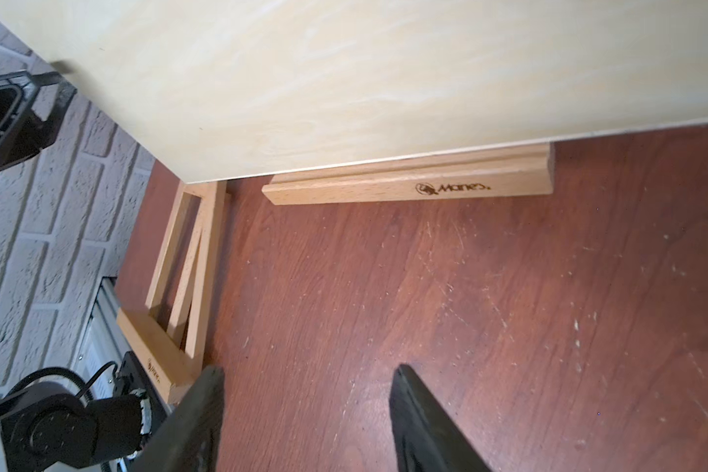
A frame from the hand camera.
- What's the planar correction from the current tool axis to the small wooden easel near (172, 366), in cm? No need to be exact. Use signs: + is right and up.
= -15, -21
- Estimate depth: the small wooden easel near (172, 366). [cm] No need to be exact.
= 35
